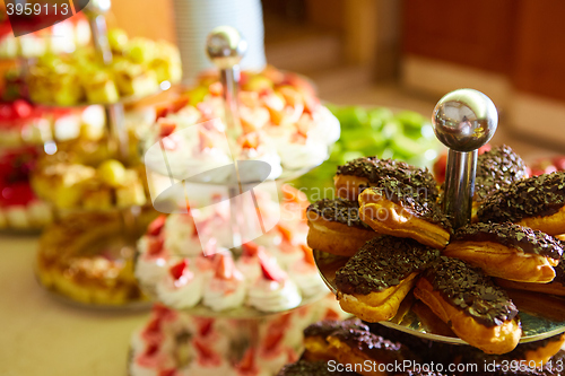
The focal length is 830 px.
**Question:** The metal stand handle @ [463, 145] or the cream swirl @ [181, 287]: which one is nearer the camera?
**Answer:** the metal stand handle

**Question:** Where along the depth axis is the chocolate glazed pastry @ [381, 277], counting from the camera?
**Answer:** 66.2cm

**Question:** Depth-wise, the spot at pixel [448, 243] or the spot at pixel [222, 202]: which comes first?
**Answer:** the spot at pixel [448, 243]

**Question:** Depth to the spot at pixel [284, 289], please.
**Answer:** 98.9cm

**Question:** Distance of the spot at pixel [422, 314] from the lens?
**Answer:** 68.3cm

